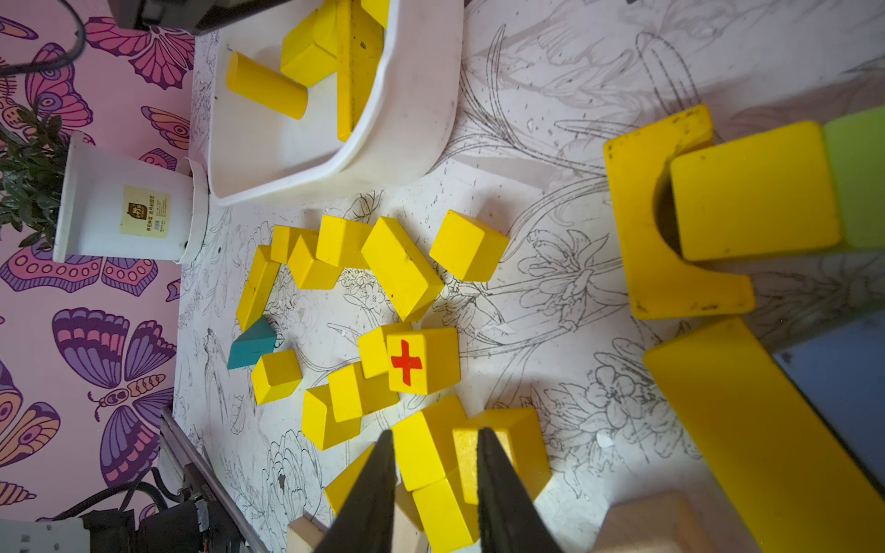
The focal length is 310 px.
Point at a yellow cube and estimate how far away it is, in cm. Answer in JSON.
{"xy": [407, 277], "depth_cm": 18.6}
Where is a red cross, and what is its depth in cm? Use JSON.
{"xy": [410, 363], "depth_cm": 16.1}
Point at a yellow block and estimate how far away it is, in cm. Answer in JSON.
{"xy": [803, 496], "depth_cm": 8.6}
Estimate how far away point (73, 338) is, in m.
0.534
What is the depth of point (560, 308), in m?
0.143
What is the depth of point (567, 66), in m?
0.146
